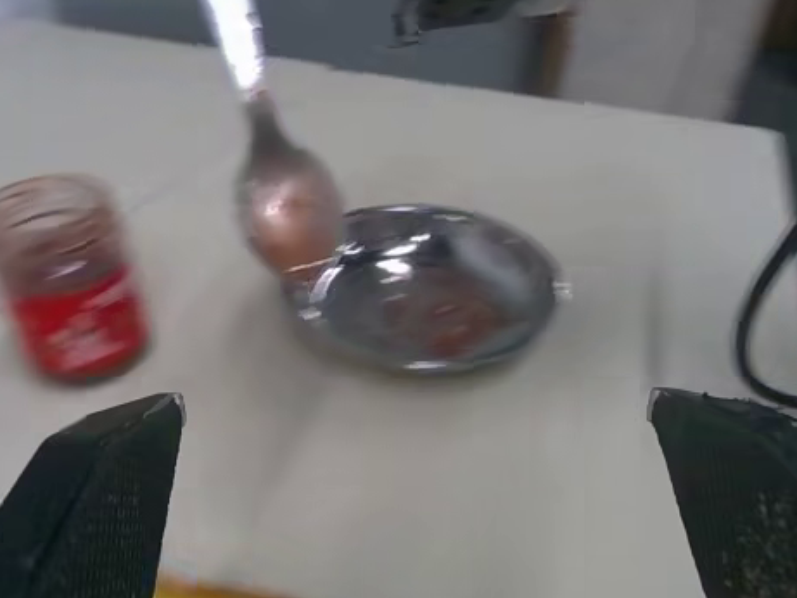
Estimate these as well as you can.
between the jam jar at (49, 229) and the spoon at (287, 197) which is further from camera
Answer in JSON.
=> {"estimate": "jam jar"}
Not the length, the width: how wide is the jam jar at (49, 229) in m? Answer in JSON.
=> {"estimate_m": 0.051}
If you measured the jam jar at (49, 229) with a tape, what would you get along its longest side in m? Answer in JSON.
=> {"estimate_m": 0.088}
